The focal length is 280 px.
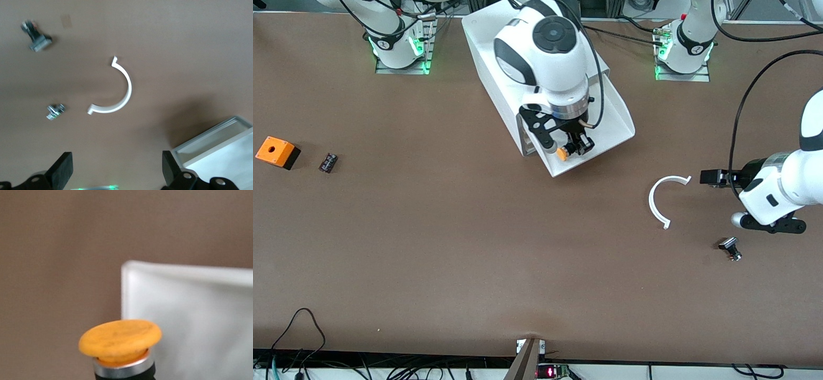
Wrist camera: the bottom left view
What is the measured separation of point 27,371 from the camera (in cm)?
50.0

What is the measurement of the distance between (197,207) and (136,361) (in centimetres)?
30.3

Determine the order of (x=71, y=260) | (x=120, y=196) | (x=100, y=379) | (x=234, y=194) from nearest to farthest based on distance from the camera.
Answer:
(x=100, y=379)
(x=234, y=194)
(x=120, y=196)
(x=71, y=260)

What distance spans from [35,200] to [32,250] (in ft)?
0.244

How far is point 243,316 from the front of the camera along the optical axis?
188 millimetres

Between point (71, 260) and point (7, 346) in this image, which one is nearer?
point (71, 260)

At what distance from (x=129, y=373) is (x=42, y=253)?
0.360m

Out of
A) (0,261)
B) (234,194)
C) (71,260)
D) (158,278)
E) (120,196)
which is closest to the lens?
(158,278)

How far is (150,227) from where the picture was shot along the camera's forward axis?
15.88 inches

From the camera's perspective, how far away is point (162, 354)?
0.216 m

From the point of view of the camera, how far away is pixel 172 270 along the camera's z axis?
19.5cm

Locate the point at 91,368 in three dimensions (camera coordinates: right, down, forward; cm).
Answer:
(-5.8, 14.1, 46.7)

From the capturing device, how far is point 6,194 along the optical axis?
450 millimetres

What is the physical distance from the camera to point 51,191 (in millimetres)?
431

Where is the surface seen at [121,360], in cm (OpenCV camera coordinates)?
(-0.2, 3.6, 13.1)

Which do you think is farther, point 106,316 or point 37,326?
point 37,326

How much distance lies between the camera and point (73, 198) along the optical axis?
16.71 inches

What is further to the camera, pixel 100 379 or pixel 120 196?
pixel 120 196

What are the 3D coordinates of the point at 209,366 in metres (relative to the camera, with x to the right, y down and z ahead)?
(0.064, 0.063, 0.206)

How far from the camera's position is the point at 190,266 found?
1.303 ft

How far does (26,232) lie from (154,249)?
200 millimetres

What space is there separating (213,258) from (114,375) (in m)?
0.300
